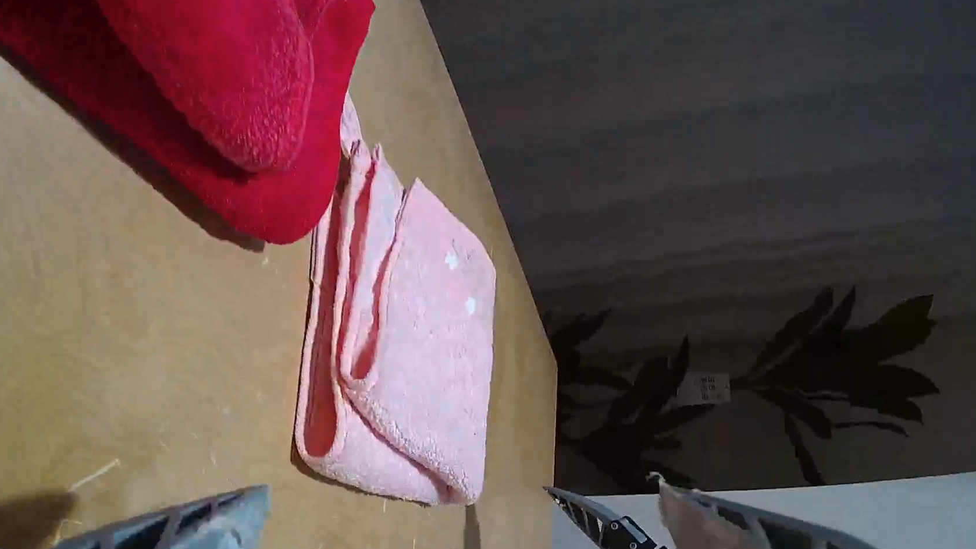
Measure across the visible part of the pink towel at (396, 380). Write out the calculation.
Real size ~ 20.1 cm
Endpoints: (384, 495), (418, 180)
Size in the image = sqrt((418 - 384)**2 + (495 - 180)**2) = 317 px
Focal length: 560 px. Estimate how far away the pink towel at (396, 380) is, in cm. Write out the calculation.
Depth = focal length * real size / size in the image = 560 * 20.1 / 317 = 35.5 cm
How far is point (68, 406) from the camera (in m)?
0.158
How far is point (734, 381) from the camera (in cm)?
134.5
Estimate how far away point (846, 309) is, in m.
1.386
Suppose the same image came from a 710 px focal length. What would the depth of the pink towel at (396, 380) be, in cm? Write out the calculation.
Depth = focal length * real size / size in the image = 710 * 20.1 / 317 = 45.0 cm
